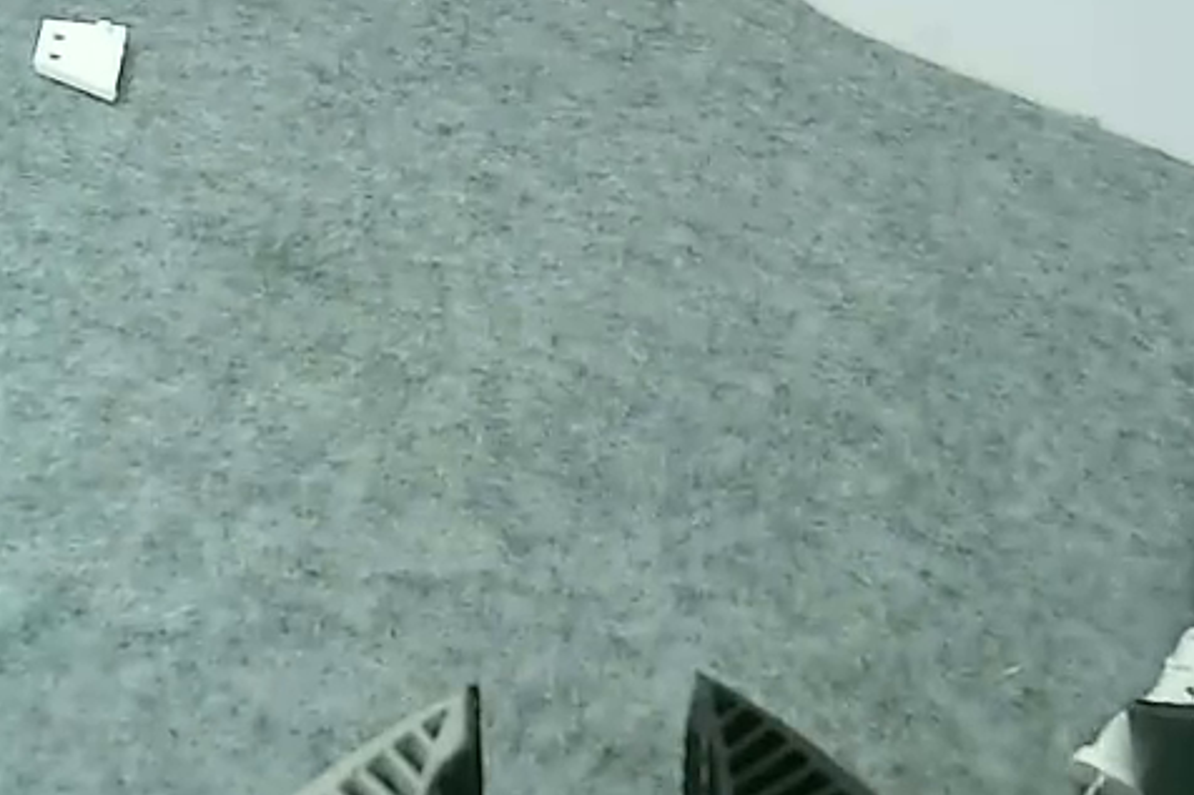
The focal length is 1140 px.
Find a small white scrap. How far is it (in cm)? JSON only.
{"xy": [84, 58], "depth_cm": 21.7}
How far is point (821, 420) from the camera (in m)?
0.222
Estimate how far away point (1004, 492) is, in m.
0.225
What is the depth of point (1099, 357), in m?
0.240
